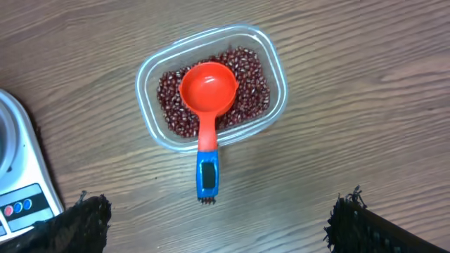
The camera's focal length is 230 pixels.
[INFO] the scale located at (x=30, y=203) camera distance (meters): 0.314
[INFO] left or right the scale located at (x=30, y=203): left
[INFO] measured fingertip distance to the scoop located at (x=208, y=86) (meters): 0.200
